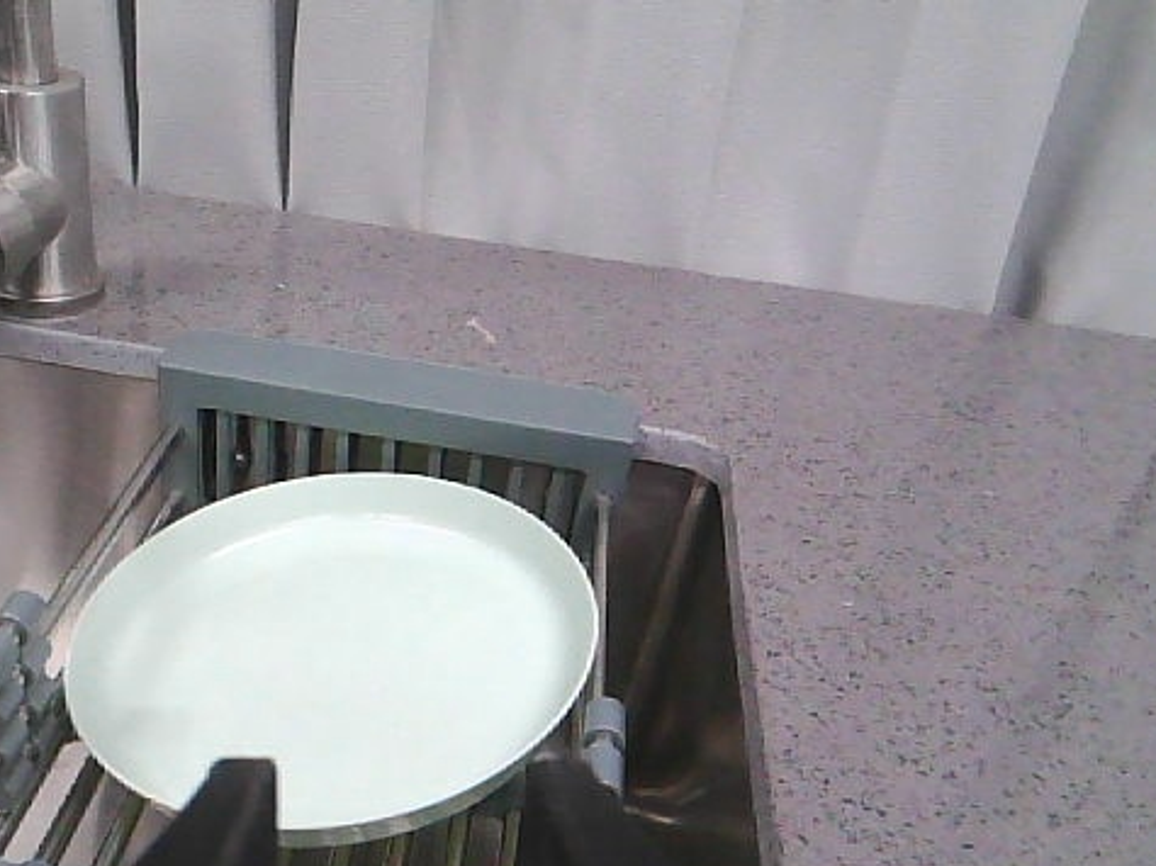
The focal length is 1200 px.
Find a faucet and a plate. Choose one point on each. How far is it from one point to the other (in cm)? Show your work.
Faucet: at (1, 229), depth ≈ 45.4 cm
Plate: at (385, 633), depth ≈ 44.1 cm
Difference across the image ≈ 20.9 cm
Depth difference = 45.4 − 44.1 = 1.3 cm
Total distance = √(difference across the image² + depth difference²) = √(20.9² + 1.3²) = 20.9 cm
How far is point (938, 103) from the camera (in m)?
0.558
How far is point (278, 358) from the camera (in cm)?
49.9
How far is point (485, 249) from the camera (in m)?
0.624
